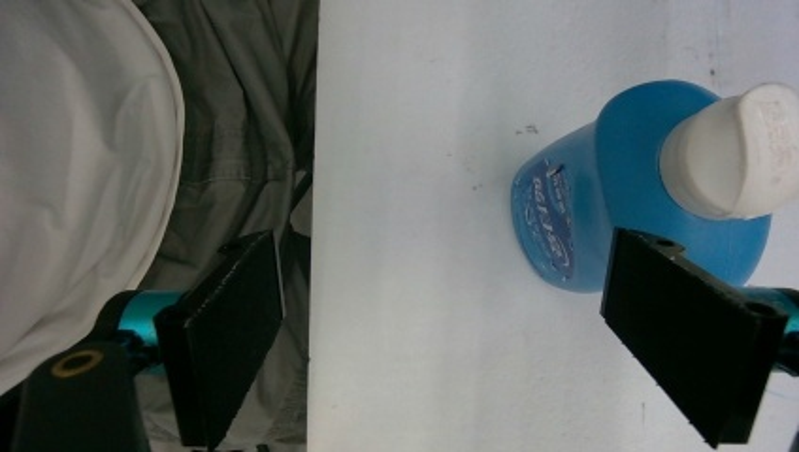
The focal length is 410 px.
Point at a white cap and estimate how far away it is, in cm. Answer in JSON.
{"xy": [730, 147], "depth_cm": 10.4}
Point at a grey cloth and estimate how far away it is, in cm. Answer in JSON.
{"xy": [240, 42], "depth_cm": 33.2}
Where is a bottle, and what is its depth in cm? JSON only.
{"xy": [677, 170], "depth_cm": 11.7}
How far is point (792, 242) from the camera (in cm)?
28.2
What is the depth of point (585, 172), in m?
0.16
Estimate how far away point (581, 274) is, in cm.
20.3
